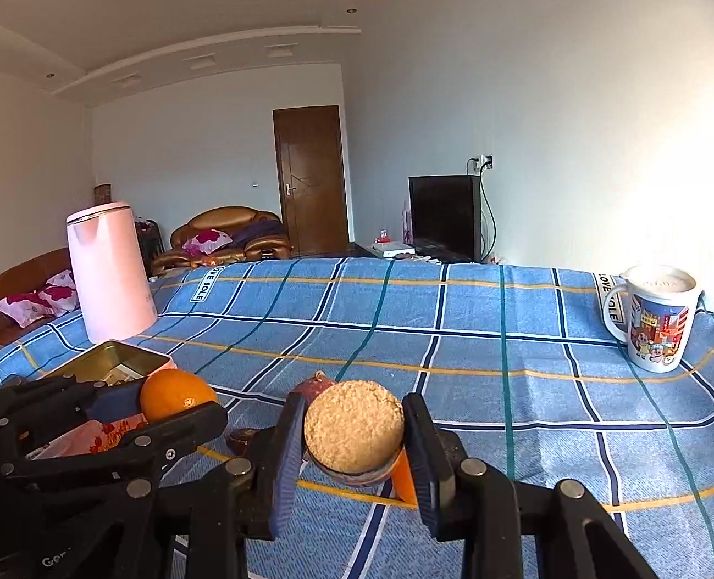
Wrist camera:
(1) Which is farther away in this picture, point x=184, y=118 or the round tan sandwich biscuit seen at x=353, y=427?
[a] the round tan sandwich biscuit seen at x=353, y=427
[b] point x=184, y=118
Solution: [b] point x=184, y=118
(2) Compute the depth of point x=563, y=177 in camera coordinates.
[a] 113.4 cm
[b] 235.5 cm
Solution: [a] 113.4 cm
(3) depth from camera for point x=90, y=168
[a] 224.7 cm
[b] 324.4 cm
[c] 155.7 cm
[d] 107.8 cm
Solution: [b] 324.4 cm
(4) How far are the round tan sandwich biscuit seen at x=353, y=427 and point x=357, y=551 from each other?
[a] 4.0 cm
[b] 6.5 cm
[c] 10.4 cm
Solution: [c] 10.4 cm
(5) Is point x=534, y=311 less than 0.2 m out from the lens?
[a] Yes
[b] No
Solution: [b] No
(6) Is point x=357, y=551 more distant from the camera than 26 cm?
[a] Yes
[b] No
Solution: [b] No
